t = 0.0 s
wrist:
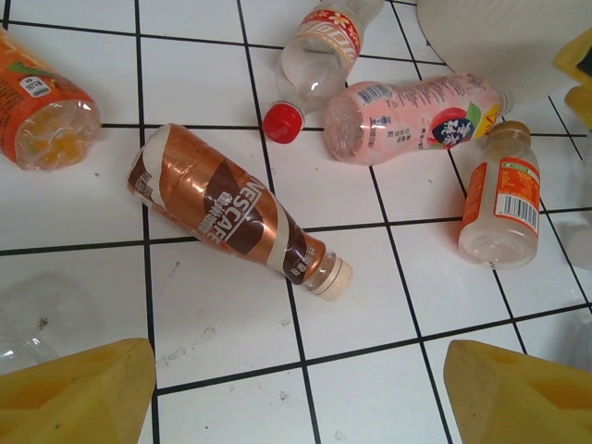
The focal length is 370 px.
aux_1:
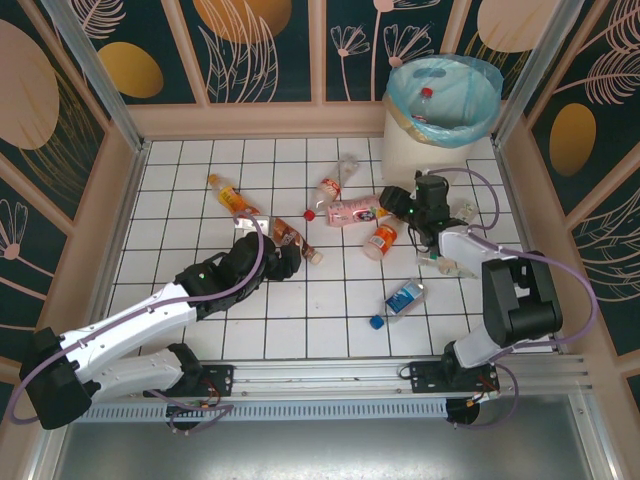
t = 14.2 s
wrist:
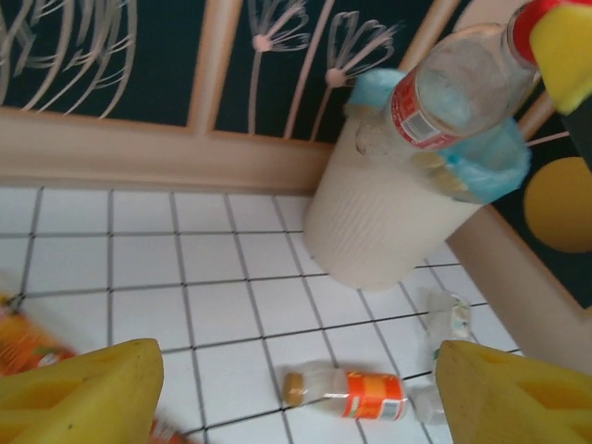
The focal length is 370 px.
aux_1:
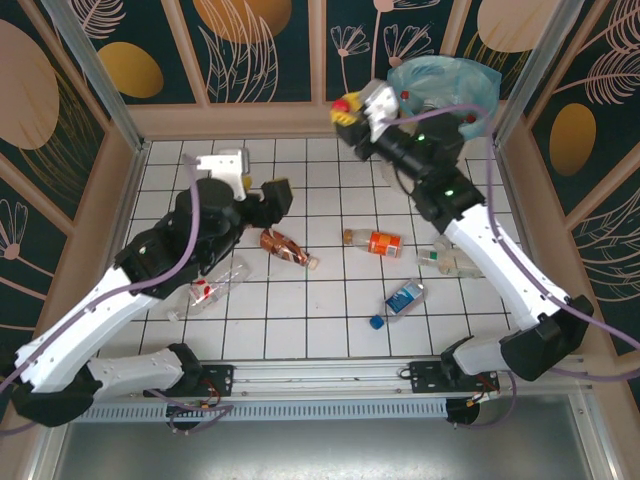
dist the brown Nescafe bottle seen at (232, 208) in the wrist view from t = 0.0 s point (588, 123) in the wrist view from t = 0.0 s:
0.31 m.
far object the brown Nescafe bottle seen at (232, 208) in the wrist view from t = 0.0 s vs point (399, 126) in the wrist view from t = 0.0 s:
Point (399, 126) in the wrist view from t = 0.0 s.
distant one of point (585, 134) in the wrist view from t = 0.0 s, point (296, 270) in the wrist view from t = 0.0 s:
Point (585, 134) in the wrist view from t = 0.0 s.
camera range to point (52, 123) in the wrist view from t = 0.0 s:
0.22 m.
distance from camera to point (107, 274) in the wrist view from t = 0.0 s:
0.25 m.
